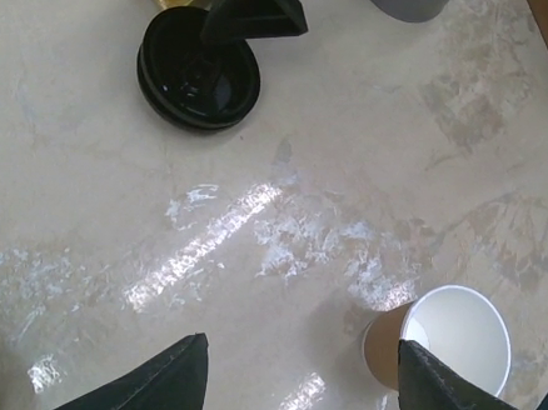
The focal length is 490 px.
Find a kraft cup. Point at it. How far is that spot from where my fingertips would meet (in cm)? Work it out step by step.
Where the fingertips would meet: pixel (300, 347), depth ≈ 14.8 cm
Kraft cup: pixel (453, 319), depth ≈ 37.1 cm
Forward = object depth − fingertip depth = 37.1 − 14.8 = 22.3 cm
Right of the fingertips ≈ 10.4 cm
Down from the fingertips ≈ 1.6 cm
Distance = √(forward² + right² + down²) = √(22.3² + 10.4² + 1.6²) = 24.7 cm
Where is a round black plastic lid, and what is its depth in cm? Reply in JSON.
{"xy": [200, 86], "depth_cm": 37.0}
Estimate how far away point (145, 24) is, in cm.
38.2
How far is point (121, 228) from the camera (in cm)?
35.4
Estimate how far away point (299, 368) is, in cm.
38.4
